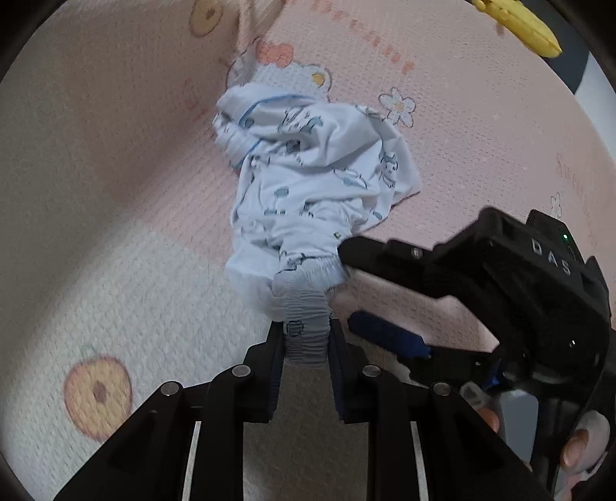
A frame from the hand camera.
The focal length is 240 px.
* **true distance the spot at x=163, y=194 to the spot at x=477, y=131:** 16.3 inches.
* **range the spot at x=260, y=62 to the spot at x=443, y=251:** 13.7 inches.
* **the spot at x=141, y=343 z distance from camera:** 4.8 inches.
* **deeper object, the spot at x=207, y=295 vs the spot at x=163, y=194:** The spot at x=163, y=194.
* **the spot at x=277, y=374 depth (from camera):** 3.3 inches.
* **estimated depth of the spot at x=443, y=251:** 3.6 inches.
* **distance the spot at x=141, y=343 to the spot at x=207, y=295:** 2.4 inches.
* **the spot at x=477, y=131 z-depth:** 9.3 inches.
